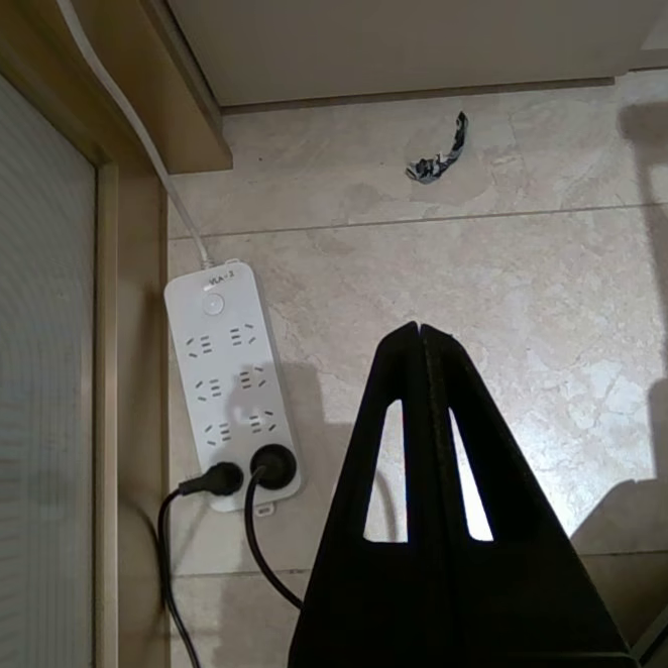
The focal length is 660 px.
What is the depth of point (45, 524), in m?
0.432
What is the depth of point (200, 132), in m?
0.580
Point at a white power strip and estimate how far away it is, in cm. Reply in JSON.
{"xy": [225, 351], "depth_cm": 59.1}
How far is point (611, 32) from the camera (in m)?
0.555
